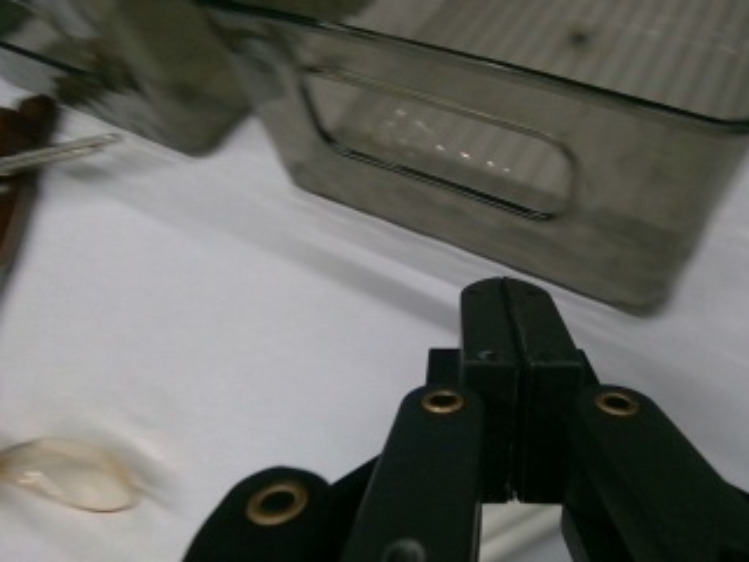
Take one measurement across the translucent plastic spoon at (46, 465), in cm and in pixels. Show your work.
True size ~ 1.6 cm
Endpoints: (42, 495), (50, 439)
Size in the image = sqrt((50 - 42)**2 + (495 - 439)**2) = 57 px
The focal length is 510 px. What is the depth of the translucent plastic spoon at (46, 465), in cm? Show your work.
Distance = focal length * true size / size in the image = 510 * 1.6 / 57 = 14.3 cm
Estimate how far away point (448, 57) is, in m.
0.12
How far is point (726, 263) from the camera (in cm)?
16.6
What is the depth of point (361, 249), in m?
0.18
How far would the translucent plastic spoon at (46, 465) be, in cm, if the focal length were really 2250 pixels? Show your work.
Distance = focal length * true size / size in the image = 2250 * 1.6 / 57 = 63.2 cm
